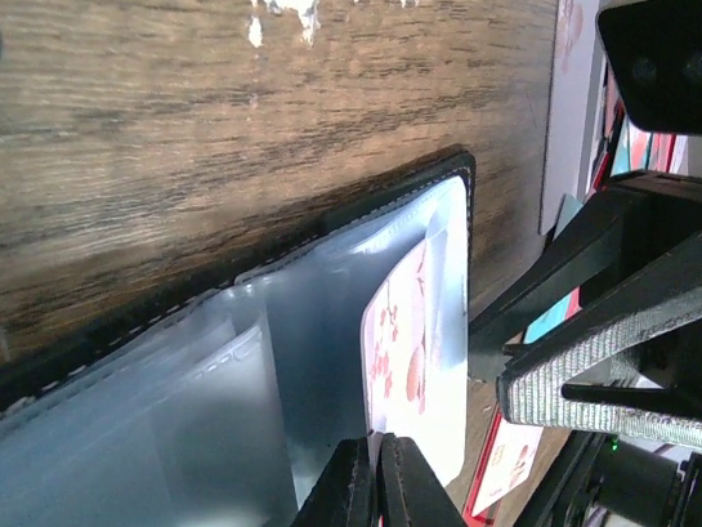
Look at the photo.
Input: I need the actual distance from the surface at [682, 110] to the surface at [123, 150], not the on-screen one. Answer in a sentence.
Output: I get 148 mm.
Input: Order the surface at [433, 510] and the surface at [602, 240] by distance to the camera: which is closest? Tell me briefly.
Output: Looks like the surface at [433, 510].
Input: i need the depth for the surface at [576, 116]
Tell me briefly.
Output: Depth: 192 mm.
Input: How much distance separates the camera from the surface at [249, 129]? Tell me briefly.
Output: Maybe 77 mm.
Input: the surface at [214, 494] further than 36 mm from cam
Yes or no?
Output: Yes
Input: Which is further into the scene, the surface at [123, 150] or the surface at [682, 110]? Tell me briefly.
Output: The surface at [682, 110], by depth.
